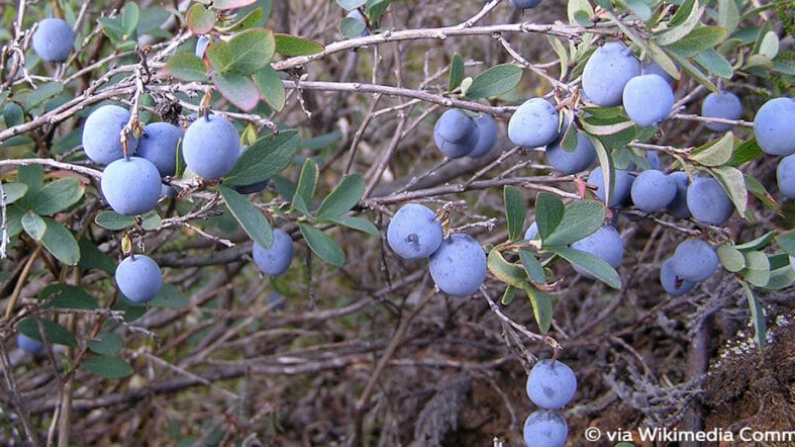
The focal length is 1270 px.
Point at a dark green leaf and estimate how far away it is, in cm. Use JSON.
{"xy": [247, 216], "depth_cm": 20.0}
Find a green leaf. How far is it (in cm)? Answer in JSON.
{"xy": [265, 158], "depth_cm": 20.3}
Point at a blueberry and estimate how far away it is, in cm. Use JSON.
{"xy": [608, 74], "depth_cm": 19.0}
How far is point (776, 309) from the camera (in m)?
0.255
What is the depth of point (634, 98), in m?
0.184
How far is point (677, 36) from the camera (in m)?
0.188
